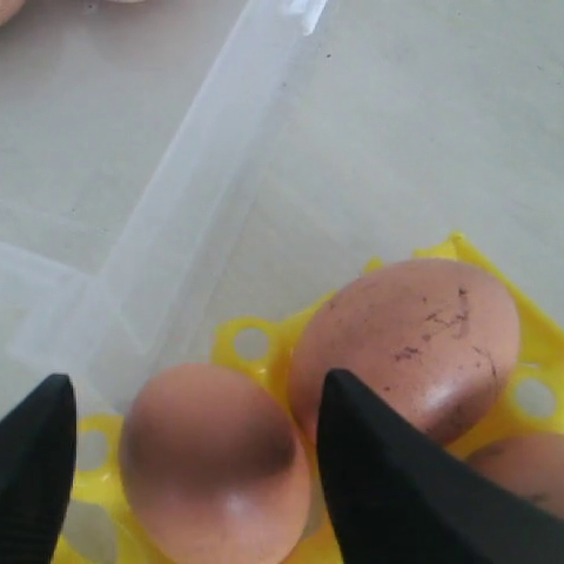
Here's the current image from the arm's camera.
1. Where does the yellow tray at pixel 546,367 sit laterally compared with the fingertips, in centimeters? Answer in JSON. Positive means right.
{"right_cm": 10.2}
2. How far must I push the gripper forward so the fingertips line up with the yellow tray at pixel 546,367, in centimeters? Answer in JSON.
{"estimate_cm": 4.5}
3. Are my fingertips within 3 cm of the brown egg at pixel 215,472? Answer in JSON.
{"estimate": true}
